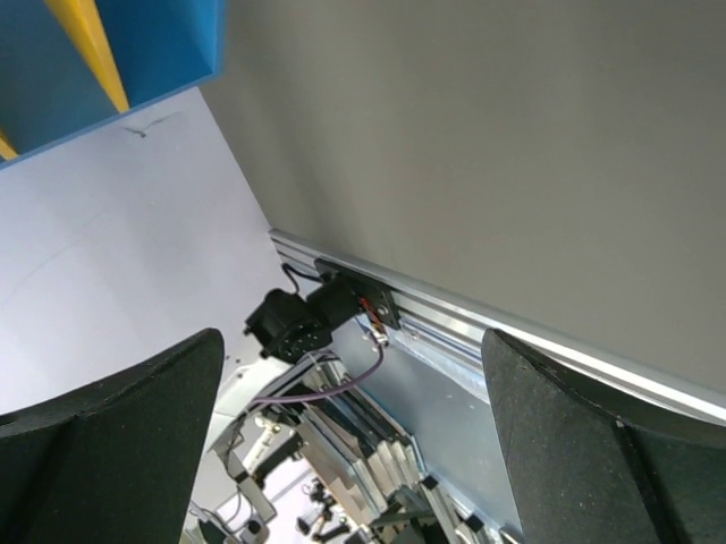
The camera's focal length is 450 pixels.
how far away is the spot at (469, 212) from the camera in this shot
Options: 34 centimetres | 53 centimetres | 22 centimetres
34 centimetres
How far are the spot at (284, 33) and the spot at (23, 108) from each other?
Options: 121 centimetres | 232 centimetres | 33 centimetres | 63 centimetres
33 centimetres
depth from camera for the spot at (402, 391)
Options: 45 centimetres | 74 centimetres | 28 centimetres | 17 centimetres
74 centimetres
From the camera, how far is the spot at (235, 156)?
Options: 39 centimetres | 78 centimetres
78 centimetres
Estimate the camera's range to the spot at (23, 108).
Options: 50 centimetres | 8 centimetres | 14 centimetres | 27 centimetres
50 centimetres
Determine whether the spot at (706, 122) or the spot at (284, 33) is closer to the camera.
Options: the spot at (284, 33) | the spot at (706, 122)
the spot at (706, 122)
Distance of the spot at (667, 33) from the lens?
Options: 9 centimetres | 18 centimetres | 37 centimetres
18 centimetres
